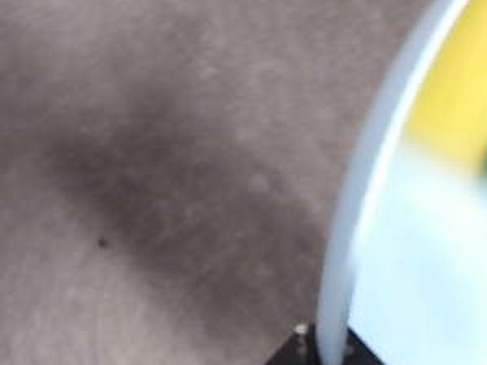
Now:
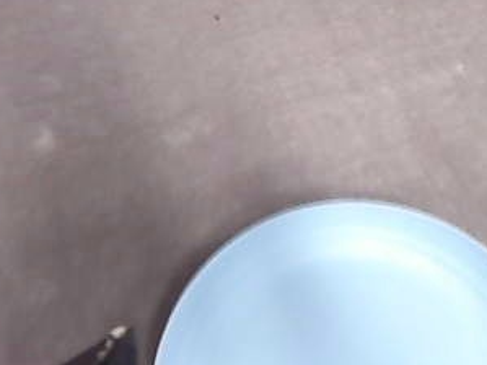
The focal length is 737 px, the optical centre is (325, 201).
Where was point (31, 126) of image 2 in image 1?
out of view
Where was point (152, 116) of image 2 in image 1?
out of view
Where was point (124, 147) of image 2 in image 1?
out of view
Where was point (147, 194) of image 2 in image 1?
out of view
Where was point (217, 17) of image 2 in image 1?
out of view
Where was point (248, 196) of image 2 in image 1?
out of view
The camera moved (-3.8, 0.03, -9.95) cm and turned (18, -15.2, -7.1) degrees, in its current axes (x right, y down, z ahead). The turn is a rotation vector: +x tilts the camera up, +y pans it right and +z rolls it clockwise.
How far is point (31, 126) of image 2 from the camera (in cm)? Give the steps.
In image 1: out of view, so can't triangulate
Depth by eye: about 40.9 cm
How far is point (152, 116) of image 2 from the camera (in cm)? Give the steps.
In image 1: out of view, so can't triangulate
Depth by eye: about 42.4 cm
